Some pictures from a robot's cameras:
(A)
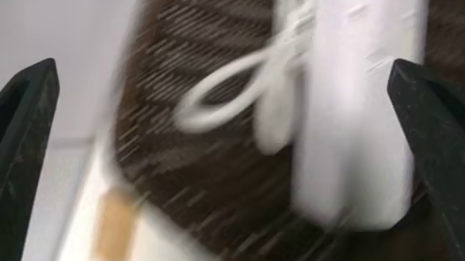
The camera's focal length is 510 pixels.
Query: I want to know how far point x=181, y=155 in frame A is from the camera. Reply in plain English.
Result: Close to 32.6cm.
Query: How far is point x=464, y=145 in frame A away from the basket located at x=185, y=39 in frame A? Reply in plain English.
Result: 23.7cm or so.
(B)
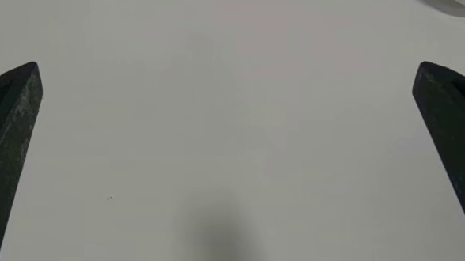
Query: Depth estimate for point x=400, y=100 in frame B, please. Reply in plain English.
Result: 28.0cm, roughly.
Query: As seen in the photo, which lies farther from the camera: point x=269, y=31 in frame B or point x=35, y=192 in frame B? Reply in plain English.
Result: Point x=269, y=31 in frame B lies farther out.
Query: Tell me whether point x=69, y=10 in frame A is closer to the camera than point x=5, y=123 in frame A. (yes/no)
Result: no
